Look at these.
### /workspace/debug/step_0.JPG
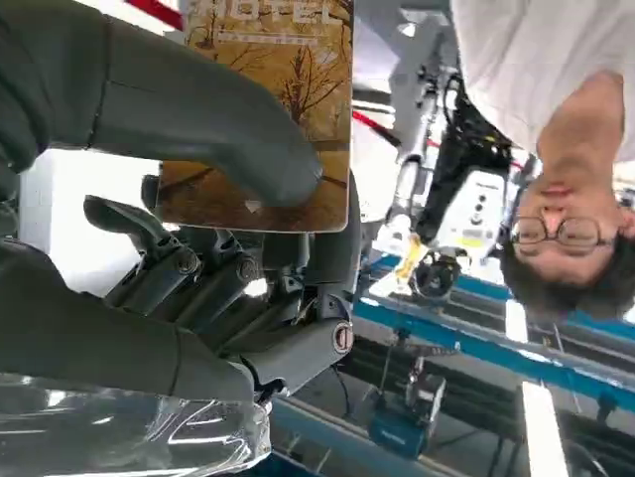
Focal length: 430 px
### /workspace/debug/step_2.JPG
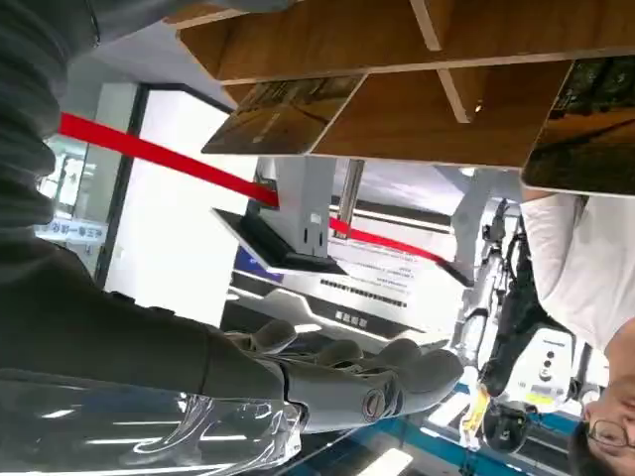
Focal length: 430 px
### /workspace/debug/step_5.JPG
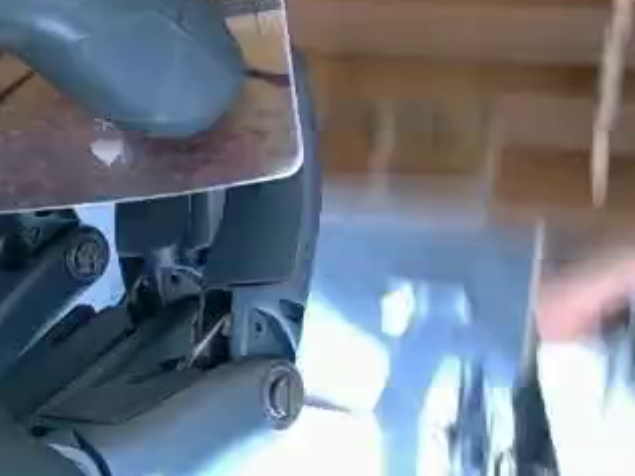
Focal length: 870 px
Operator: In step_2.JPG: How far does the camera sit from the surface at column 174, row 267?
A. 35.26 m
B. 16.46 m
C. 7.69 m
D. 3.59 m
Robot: D
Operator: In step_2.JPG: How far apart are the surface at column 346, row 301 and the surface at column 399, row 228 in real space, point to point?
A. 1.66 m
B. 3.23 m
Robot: A
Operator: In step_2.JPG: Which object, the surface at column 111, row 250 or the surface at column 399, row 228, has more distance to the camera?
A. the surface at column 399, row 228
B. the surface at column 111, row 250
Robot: A
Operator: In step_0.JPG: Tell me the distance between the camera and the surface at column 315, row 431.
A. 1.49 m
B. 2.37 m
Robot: B
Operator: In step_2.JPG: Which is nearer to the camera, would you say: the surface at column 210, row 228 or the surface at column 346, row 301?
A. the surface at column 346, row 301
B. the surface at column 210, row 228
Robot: B
